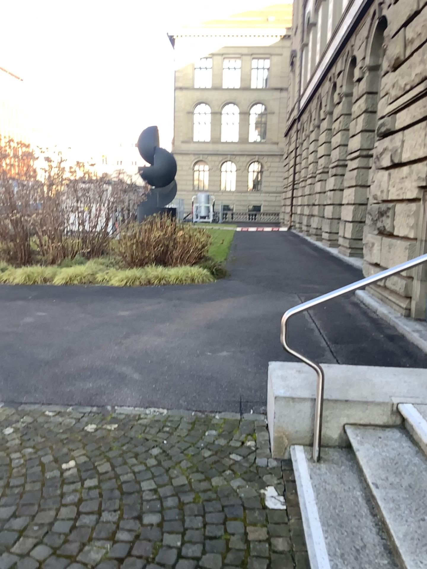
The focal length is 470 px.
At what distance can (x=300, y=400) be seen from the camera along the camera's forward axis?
3008 millimetres

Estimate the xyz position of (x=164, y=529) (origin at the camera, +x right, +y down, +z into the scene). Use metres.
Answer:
(-0.24, 1.27, 2.38)

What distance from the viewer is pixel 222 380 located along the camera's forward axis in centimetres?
447

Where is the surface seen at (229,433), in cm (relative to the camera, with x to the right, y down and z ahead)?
(12, 113, 342)

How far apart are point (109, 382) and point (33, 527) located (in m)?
2.03

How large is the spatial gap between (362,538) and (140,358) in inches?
125

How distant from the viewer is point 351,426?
294 cm

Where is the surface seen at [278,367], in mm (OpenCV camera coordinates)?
(470, 637, 3385)

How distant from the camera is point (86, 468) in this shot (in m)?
2.93

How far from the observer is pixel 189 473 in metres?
2.88

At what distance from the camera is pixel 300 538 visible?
233 cm

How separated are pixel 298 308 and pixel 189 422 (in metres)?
1.50

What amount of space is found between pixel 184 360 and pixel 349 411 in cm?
231

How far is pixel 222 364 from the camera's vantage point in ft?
16.0

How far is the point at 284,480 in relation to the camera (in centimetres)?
283

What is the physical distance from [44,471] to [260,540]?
1.40 metres

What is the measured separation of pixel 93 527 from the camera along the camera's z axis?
2381 mm
